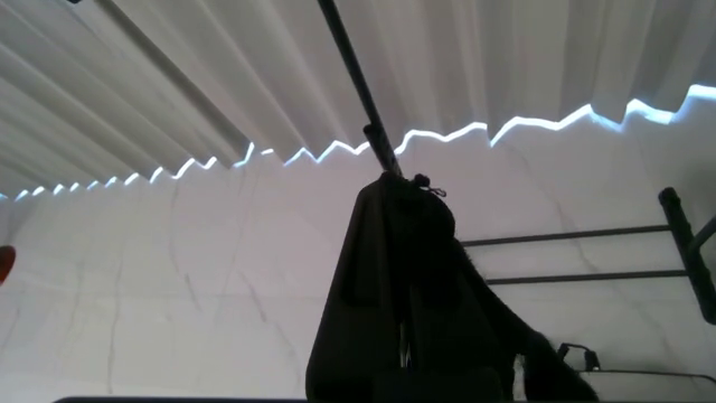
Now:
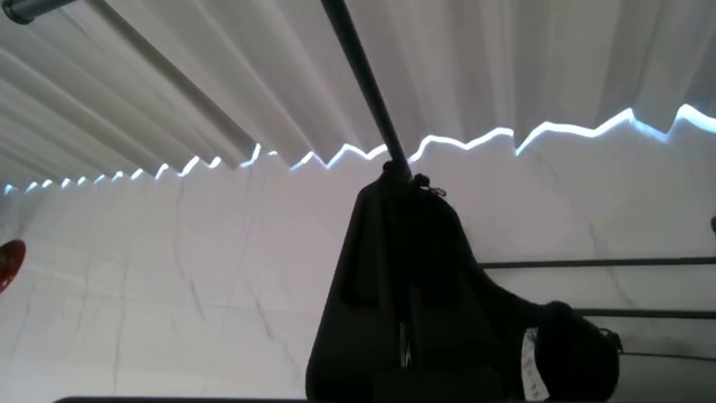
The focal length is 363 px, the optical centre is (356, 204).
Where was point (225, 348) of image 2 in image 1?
[221, 335]
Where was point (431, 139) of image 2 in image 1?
[413, 133]
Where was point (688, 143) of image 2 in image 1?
[640, 133]
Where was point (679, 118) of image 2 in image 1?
[630, 110]
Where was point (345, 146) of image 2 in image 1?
[334, 142]
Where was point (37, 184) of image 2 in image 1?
[28, 192]
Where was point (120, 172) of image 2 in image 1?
[114, 178]
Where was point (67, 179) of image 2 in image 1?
[60, 186]
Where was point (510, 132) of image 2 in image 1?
[485, 126]
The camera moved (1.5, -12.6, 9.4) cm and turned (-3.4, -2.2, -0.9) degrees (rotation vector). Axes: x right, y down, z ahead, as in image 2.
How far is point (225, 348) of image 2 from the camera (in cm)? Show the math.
Match in image 1: (221, 335)
Lens distortion: small
With the camera's turn undone = (221, 335) rotated by (3.4, 2.2, 0.9) degrees = (237, 308)
Shift in y = 308 - 348 = -40 px
Pixels from centre = 308 - 204 = 104 px
Depth = (focal length × move down - pixels from centre × move ahead) / shift = (363 × (-12.6) - 104 × 9.4) / (-40) = (-4573.8 - 977.6) / (-40) = -5551.4 / (-40) = 138.8 cm
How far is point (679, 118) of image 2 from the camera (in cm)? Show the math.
Match in image 1: (630, 110)
Lens distortion: small
With the camera's turn undone = (630, 110) rotated by (3.4, 2.2, 0.9) degrees = (659, 88)
Shift in y = 88 - 118 = -30 px
Pixels from centre = 88 - 204 = -116 px
Depth = (focal length × move down - pixels from centre × move ahead) / shift = (363 × (-12.6) - (-116) × 9.4) / (-30) = (-4573.8 - (-1090.4)) / (-30) = -3483.4 / (-30) = 116.1 cm
